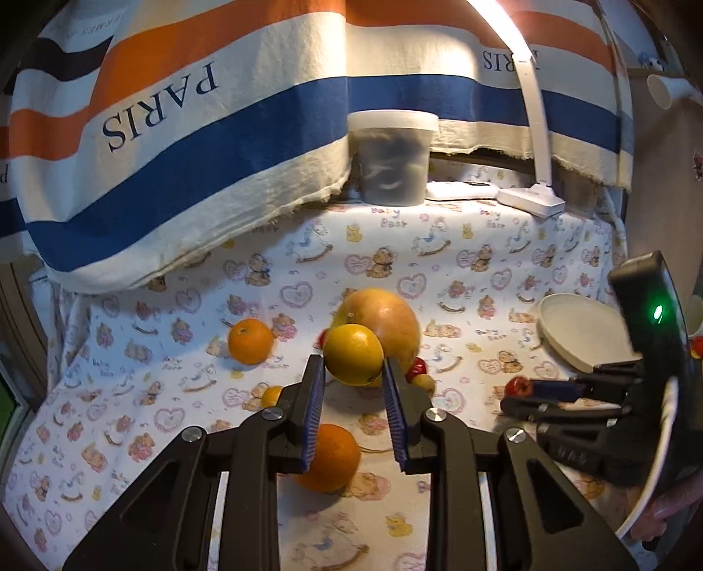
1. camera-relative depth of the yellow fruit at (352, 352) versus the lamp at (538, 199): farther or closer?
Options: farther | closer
closer
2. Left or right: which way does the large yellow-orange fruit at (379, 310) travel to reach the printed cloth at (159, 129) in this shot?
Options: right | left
left
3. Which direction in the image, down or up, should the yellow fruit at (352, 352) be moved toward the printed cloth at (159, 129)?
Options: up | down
up
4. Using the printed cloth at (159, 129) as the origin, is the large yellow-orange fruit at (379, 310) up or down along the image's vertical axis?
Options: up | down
down
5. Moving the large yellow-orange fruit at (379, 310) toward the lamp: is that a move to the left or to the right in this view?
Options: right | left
right
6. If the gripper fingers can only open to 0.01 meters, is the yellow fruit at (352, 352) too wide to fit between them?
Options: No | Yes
Yes
